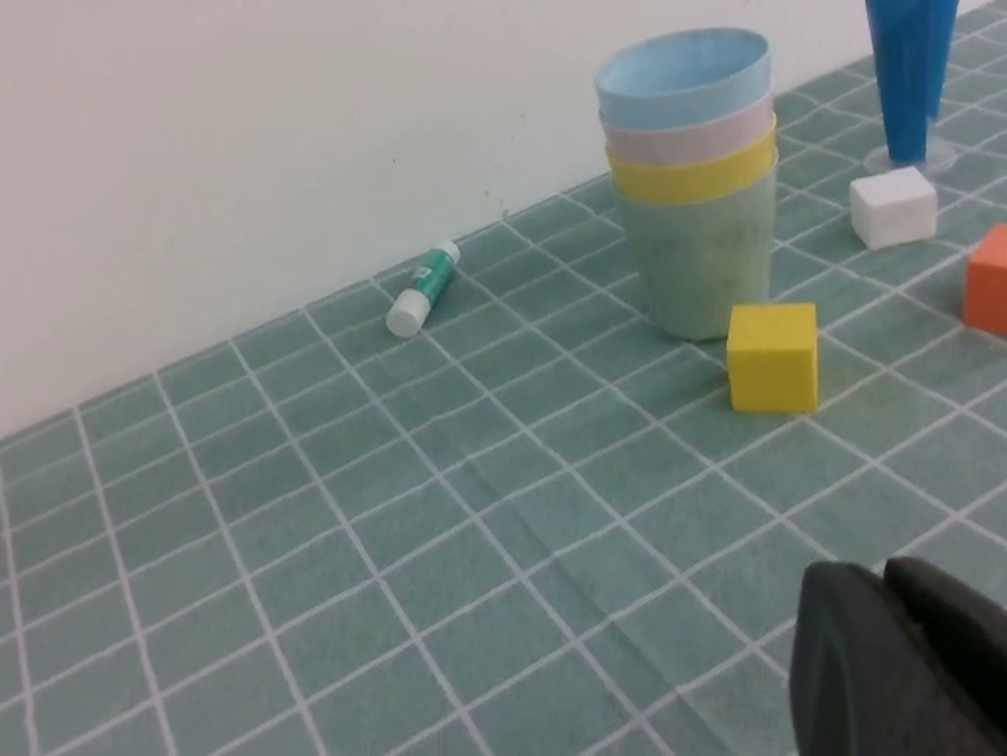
Looking at this image, is the yellow cube at 774,337 narrow enough for a gripper whose fingers open to 20 mm?
Answer:
No.
In image coordinates, is the yellow cup at 666,185 located right or left of the white cube at 892,205?
Answer:
Left.
Which way across the photo must the white cube at 892,205 be dragged so that it reaches the green cup at 700,252? Answer right or left.
Answer:
Left.
